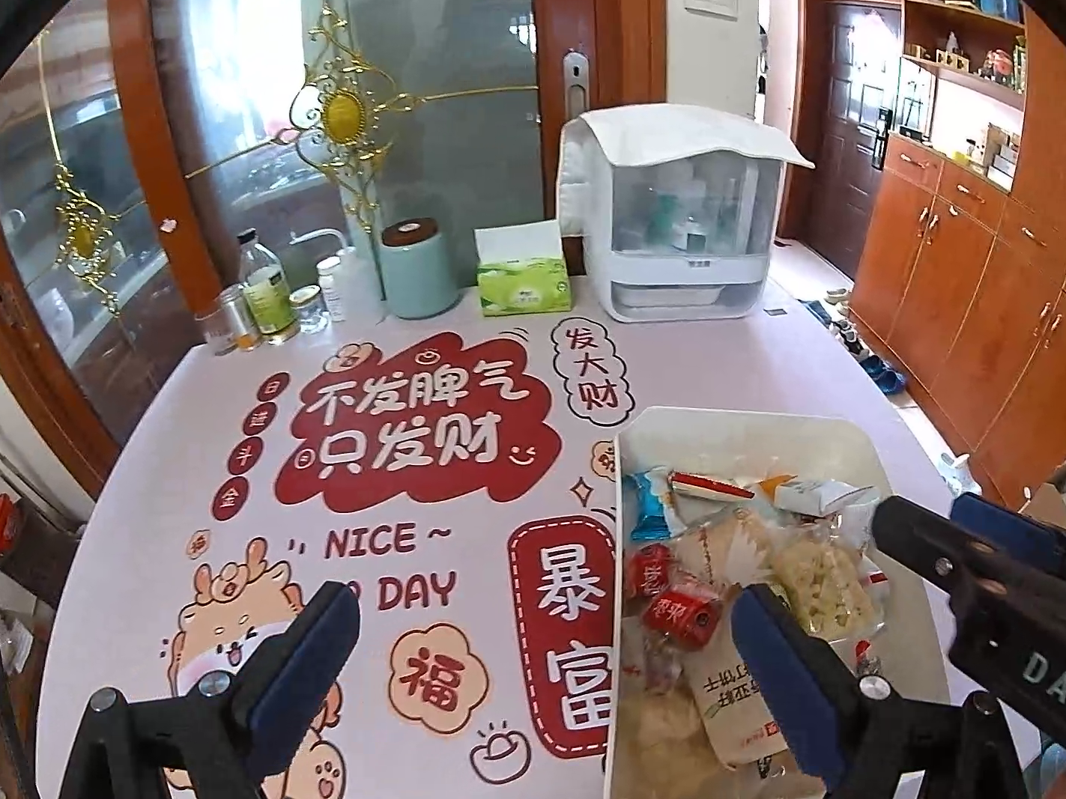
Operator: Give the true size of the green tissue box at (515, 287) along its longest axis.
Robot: 127 millimeters
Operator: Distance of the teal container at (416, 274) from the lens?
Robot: 598 millimeters
